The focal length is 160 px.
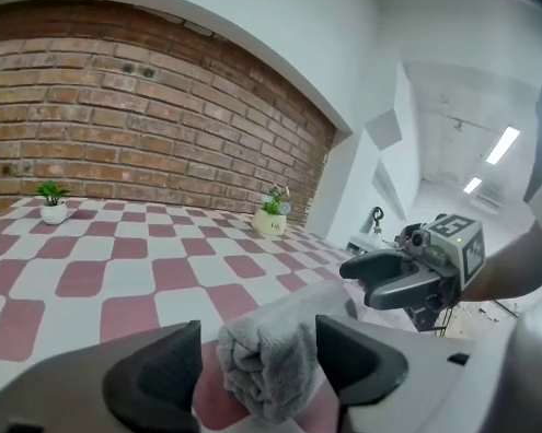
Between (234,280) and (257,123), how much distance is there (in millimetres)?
698

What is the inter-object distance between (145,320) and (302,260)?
39.6 centimetres

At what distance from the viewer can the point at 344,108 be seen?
85.0 cm

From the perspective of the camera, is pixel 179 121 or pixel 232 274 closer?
pixel 232 274

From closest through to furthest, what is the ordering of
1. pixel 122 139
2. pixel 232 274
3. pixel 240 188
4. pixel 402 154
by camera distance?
pixel 232 274, pixel 122 139, pixel 240 188, pixel 402 154

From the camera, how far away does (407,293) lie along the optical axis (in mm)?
140

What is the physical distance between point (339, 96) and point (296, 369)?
110.3cm

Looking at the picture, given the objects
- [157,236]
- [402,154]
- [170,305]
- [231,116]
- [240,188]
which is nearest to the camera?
[170,305]

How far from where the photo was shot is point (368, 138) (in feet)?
3.342

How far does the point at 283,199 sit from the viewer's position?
0.596 metres

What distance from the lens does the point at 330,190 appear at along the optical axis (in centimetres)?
107.9

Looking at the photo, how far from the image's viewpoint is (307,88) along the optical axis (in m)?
0.689

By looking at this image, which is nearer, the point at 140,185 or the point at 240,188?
the point at 140,185

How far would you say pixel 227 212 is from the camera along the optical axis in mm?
728

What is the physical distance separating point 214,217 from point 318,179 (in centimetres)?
79.8

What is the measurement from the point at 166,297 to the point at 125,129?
1.860ft

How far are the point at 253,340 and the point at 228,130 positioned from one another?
0.723 m

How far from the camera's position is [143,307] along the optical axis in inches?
5.70

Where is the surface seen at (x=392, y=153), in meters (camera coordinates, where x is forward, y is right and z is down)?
(1.597, 1.342, -0.721)

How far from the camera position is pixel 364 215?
77.85 inches

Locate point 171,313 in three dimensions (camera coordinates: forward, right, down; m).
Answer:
(0.155, -0.118, 0.114)

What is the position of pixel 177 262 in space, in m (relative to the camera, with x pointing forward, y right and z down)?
(0.257, -0.164, 0.080)
